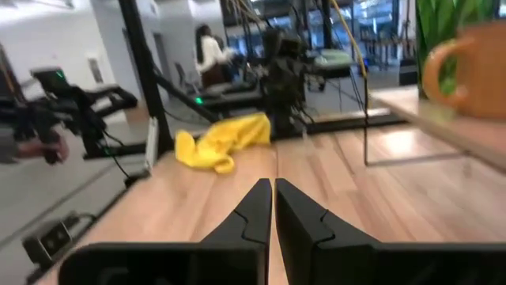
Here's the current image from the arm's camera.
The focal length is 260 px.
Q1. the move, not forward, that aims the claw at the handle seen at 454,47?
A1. right: 7.8 in, up: 2.2 in

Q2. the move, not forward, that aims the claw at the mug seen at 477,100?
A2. right: 8.9 in, up: 0.2 in

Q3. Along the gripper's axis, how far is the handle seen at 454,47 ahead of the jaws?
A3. 7.4 in

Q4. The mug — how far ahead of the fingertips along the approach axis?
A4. 6.8 in

